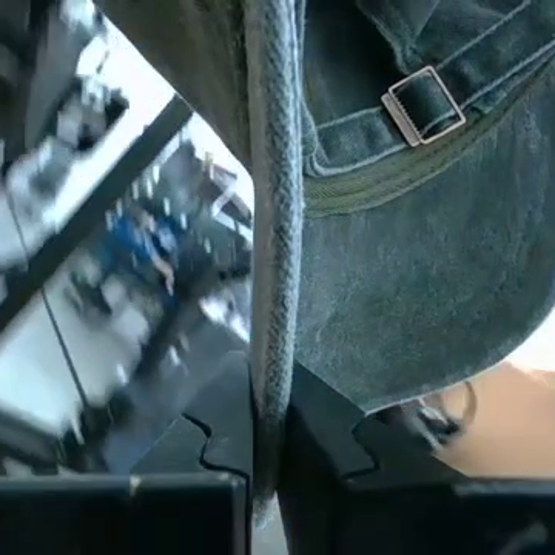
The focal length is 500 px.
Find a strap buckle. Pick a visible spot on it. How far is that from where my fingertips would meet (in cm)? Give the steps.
Where the fingertips would meet: at (254, 370), depth: about 11.0 cm
Strap buckle: at (410, 131), depth: about 15.0 cm
Forward = object depth - fingertip depth = 15.0 - 11.0 = 4.0 cm
Right of the fingertips: about 5.1 cm
Down from the fingertips: about -6.5 cm
Straight-line distance = sqrt(forward^2 + right^2 + down^2) = sqrt(4.0^2 + 5.1^2 + (-6.5)^2) = 9.2 cm
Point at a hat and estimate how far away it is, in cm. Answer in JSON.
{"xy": [455, 87], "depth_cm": 15.0}
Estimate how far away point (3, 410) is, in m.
0.78
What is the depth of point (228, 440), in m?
0.07
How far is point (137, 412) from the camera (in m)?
0.82
